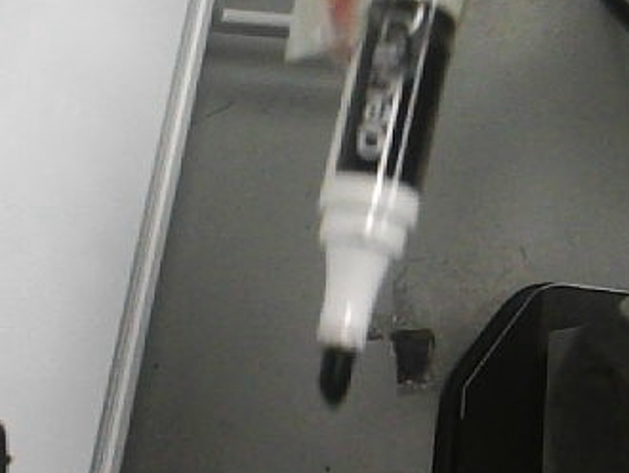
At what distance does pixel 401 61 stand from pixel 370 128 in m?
0.012

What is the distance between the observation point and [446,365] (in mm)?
1139

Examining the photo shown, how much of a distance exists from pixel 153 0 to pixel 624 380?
1.393ft

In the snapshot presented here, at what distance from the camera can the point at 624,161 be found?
1.222 meters

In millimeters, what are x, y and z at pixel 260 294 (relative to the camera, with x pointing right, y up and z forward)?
(-69, -73, 1180)

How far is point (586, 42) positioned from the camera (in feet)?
4.195

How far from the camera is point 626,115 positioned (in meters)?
1.242

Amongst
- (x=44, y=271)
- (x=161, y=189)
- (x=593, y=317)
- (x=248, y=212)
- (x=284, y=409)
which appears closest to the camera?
(x=44, y=271)

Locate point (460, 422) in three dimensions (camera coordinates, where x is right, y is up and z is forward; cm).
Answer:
(15.6, -20.0, 102.1)

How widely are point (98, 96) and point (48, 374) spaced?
134 mm

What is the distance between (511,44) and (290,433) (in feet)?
1.973

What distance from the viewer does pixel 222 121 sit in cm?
126.0

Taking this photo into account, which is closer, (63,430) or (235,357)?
(63,430)

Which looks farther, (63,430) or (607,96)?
(607,96)

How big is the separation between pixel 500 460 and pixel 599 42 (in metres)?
0.613

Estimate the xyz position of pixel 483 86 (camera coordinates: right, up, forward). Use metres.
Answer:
(0.227, 0.202, 1.266)

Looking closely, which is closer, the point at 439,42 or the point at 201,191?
the point at 439,42

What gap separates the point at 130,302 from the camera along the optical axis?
45.9 centimetres

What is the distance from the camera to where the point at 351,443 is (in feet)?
3.669

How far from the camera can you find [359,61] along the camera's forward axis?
0.472ft

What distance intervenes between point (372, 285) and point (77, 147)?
32.6 centimetres

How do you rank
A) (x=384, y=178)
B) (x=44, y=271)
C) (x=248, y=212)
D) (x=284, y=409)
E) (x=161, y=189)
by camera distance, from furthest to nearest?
(x=248, y=212)
(x=284, y=409)
(x=161, y=189)
(x=44, y=271)
(x=384, y=178)

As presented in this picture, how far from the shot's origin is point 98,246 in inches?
17.47
